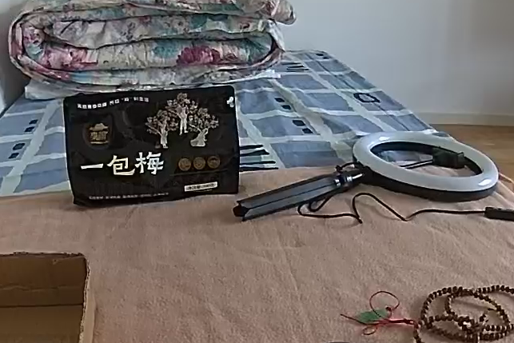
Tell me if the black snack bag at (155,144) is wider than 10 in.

Nope

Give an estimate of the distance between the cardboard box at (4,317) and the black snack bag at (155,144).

12.3 in

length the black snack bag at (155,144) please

9.2 in

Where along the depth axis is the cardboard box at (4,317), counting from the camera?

18.9 in

